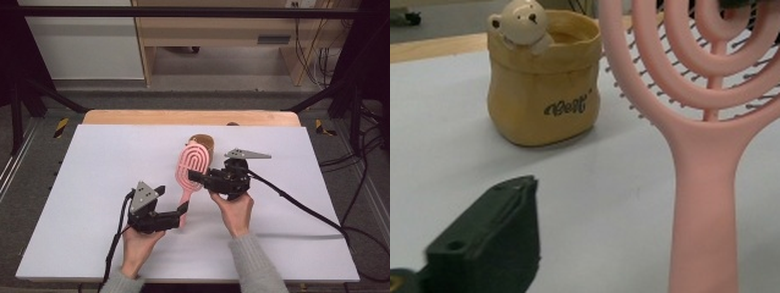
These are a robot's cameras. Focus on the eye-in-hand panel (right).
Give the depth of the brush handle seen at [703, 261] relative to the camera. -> 11.0 cm
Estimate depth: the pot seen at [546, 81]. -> 24.5 cm
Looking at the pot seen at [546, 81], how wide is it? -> 7.2 cm
